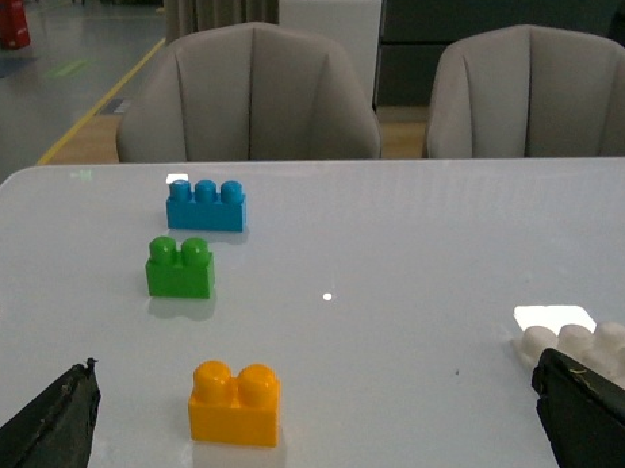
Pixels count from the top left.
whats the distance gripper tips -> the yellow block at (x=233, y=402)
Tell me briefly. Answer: 29.3 cm, roughly.
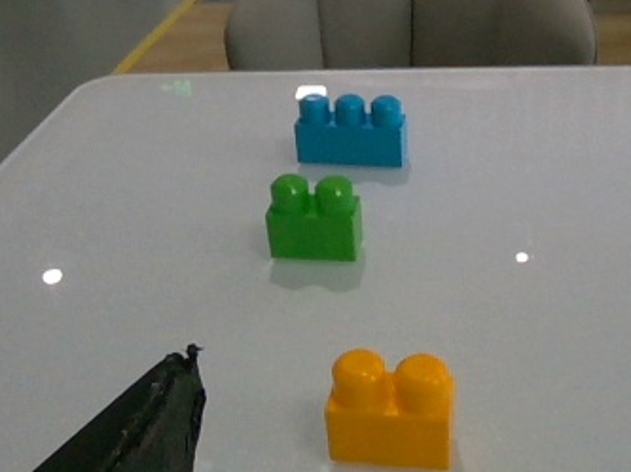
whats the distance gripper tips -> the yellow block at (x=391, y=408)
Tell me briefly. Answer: 29.1 cm, roughly.
